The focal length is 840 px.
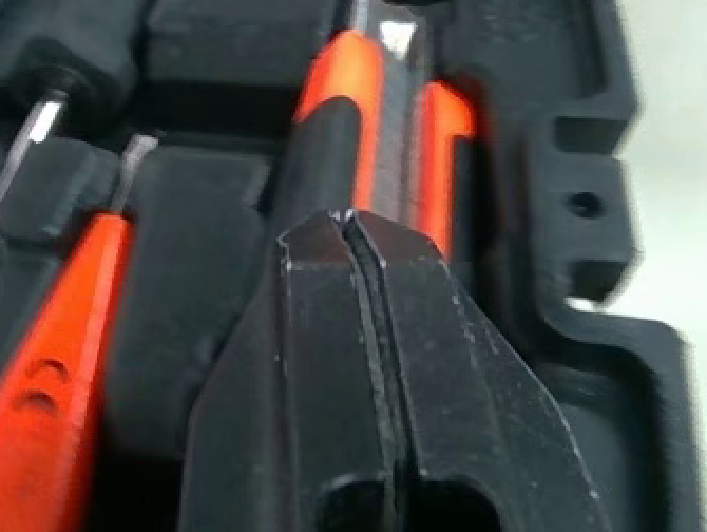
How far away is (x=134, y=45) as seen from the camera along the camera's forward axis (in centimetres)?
14.5

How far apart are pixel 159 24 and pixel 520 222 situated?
0.073 metres

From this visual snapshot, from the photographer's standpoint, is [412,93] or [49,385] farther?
[412,93]

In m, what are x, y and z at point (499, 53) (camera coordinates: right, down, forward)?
(0.024, -0.036, 0.140)

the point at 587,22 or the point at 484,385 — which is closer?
the point at 484,385

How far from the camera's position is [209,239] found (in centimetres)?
11.7

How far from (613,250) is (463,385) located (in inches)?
2.14

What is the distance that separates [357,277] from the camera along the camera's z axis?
77 mm

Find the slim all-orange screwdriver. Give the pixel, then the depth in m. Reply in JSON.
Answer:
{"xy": [9, 478], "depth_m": 0.097}

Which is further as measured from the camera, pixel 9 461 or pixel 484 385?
pixel 9 461

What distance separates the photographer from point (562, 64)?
13.8 cm

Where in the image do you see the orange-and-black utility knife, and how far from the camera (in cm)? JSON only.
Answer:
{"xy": [387, 119], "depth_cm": 12.8}

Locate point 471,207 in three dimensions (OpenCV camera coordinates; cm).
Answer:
(1.7, -0.9, 12.7)

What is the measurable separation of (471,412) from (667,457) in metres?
0.042

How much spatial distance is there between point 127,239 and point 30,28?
0.061m

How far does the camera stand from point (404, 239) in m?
0.091

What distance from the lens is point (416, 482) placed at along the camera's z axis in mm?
58

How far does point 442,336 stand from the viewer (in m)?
0.069

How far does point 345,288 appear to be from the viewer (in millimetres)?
74
